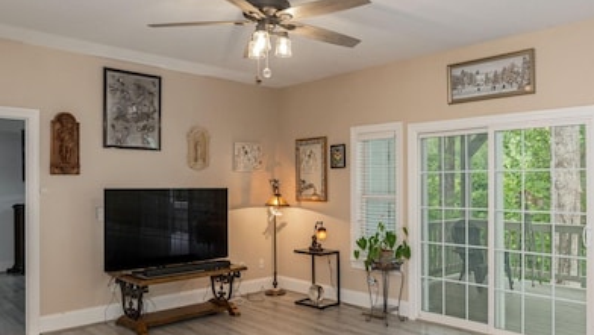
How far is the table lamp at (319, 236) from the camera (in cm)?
592.2
